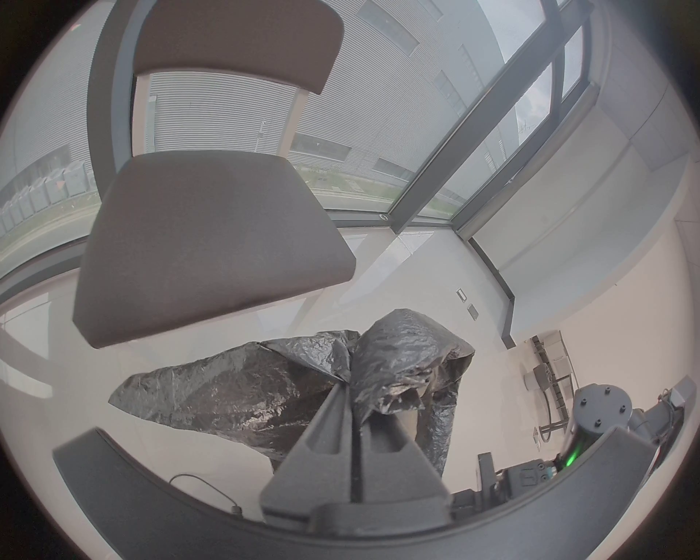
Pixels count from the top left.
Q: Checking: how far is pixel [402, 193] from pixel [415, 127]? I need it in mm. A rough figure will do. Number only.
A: 498
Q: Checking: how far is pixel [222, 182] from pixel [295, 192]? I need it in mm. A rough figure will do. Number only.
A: 135
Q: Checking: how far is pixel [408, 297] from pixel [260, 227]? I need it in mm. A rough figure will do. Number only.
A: 931
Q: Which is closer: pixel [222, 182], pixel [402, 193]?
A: pixel [222, 182]
